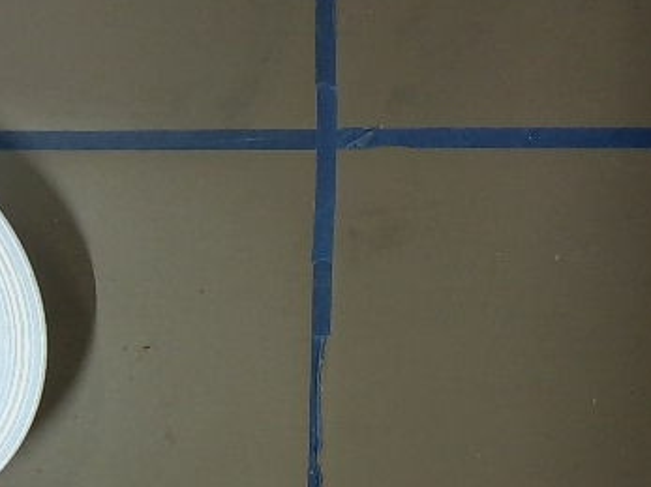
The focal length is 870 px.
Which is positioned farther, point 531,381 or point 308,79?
point 531,381

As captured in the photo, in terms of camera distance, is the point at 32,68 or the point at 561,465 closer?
the point at 32,68

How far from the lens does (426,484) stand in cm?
47.2

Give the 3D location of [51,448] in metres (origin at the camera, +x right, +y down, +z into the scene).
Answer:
(-0.152, 0.114, 0.466)

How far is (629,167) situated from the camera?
44.3 centimetres

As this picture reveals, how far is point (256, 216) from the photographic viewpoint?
1.457 feet

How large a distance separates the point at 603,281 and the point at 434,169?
0.105m

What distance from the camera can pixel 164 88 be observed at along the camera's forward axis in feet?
1.417

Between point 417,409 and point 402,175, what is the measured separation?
126mm

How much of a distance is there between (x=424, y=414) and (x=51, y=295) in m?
0.209

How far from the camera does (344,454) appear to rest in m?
0.468

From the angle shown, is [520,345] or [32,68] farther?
[520,345]

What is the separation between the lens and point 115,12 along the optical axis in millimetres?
425

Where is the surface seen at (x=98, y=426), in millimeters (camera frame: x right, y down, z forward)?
(-124, 100, 464)

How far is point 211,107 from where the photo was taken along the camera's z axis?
43.4cm

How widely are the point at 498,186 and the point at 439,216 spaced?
0.105 feet

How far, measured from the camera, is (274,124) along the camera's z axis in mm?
436

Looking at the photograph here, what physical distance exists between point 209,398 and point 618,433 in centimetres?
21.9

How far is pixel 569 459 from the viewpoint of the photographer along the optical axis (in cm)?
47.0

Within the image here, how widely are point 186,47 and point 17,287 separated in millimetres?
144

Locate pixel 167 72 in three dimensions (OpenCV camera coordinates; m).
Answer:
(-0.078, -0.085, 0.431)
